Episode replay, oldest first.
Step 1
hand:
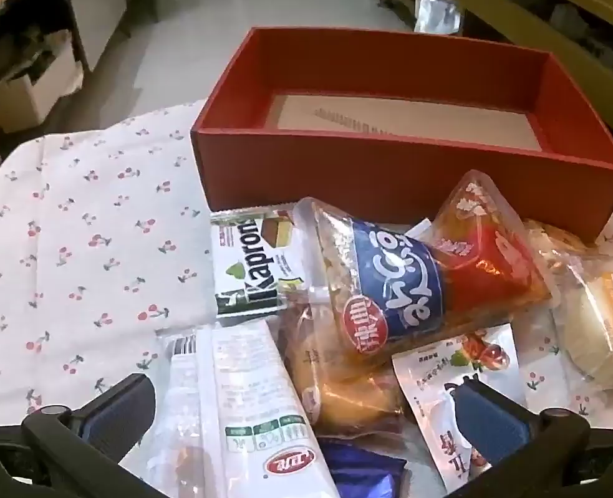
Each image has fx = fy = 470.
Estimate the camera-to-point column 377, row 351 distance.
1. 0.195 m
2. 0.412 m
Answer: 1
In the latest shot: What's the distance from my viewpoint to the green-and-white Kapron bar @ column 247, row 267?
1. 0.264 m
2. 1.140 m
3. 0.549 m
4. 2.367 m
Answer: 1
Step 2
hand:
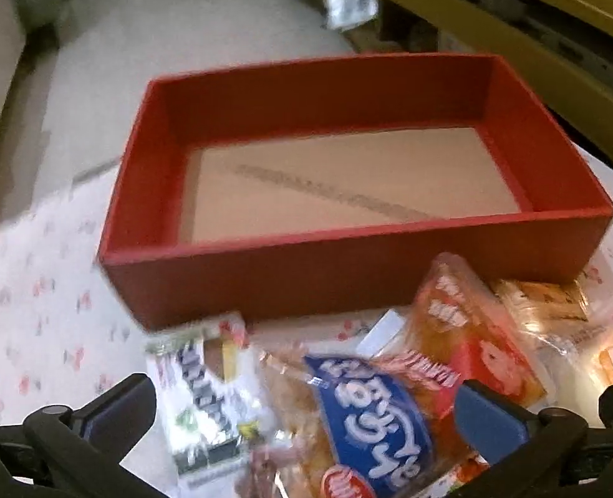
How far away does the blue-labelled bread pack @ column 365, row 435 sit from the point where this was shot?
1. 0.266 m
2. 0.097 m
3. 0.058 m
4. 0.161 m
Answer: 4
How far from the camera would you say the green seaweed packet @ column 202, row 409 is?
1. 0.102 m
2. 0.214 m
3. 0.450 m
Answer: 2
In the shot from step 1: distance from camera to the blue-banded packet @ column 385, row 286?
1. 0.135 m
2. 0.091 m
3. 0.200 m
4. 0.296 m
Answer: 3
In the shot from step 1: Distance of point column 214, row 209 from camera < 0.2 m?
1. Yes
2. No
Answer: 2
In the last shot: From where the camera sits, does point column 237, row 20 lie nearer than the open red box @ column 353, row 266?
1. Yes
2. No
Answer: 2
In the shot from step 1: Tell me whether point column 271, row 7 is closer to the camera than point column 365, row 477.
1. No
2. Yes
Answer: 1
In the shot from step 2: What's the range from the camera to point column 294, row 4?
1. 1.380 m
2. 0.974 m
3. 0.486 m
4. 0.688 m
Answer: 1
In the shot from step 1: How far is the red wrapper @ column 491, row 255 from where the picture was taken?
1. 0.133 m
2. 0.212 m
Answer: 2
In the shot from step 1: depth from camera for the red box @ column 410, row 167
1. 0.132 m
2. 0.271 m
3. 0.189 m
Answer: 2
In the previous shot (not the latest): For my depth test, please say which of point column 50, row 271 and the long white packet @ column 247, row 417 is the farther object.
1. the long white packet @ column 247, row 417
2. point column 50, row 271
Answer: 2
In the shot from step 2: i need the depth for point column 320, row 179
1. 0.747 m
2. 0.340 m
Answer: 2
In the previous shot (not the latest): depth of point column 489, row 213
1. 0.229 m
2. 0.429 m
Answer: 1
